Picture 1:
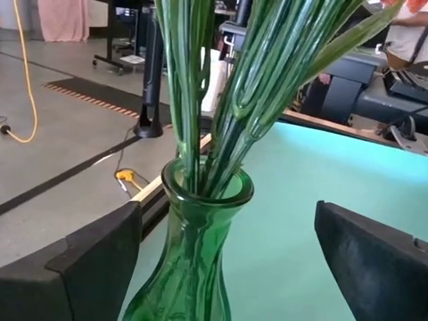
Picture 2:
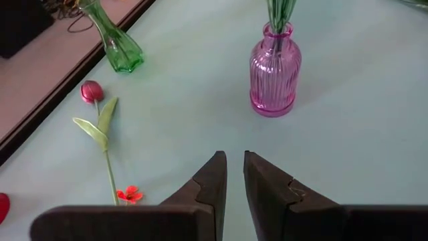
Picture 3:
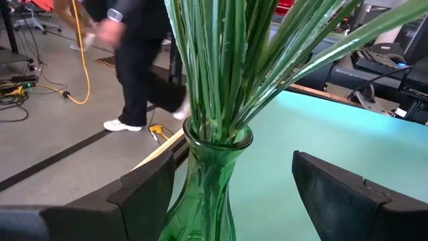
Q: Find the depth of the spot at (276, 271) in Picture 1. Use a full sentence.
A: From the lens, the spot at (276, 271) in Picture 1 is about 0.8 feet away.
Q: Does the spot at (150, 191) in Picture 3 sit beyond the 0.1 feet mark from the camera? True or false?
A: true
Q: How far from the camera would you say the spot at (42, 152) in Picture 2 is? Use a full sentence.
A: In camera coordinates, the spot at (42, 152) in Picture 2 has a depth of 1.2 feet.
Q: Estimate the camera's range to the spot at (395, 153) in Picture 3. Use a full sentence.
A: The image puts the spot at (395, 153) in Picture 3 at a depth of 1.2 feet.
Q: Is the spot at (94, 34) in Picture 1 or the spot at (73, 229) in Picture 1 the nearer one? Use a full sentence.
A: Depth-wise, of the spot at (94, 34) in Picture 1 and the spot at (73, 229) in Picture 1, the nearer is the spot at (73, 229) in Picture 1.
